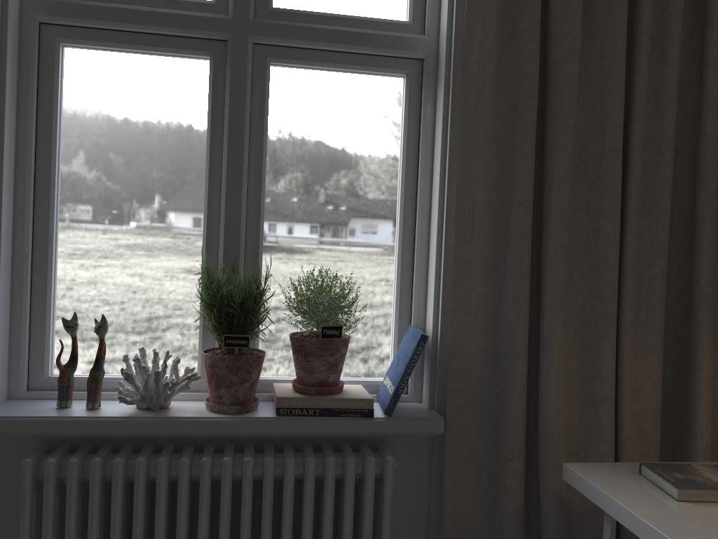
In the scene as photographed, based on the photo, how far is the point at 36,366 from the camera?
1.56 metres

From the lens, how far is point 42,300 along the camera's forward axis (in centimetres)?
156

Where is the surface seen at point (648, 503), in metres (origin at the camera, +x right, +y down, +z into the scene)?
(0.54, 0.44, 1.16)

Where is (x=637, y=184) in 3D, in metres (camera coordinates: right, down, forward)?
(0.69, -0.21, 1.54)

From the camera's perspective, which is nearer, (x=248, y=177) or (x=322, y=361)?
(x=322, y=361)

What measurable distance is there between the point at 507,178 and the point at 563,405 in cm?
57

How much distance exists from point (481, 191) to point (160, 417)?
93cm

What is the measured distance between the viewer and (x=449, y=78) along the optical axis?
1601 millimetres

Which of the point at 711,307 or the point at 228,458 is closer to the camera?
the point at 228,458

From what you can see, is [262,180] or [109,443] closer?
[109,443]

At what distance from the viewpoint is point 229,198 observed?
1.59 m

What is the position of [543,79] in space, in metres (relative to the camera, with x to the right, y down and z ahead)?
(0.47, -0.47, 1.57)

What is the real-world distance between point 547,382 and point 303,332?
623mm

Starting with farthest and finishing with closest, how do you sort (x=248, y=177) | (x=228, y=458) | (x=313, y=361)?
(x=248, y=177) > (x=313, y=361) > (x=228, y=458)

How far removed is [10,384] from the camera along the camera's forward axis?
152cm

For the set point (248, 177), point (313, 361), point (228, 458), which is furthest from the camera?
point (248, 177)

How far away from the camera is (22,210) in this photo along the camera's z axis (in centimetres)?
152

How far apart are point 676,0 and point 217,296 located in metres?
1.36

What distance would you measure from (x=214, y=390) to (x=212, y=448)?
14cm

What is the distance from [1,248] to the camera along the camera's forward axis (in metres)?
1.45

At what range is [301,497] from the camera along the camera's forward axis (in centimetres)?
153

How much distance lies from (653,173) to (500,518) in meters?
0.94

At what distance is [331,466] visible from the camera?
145 cm
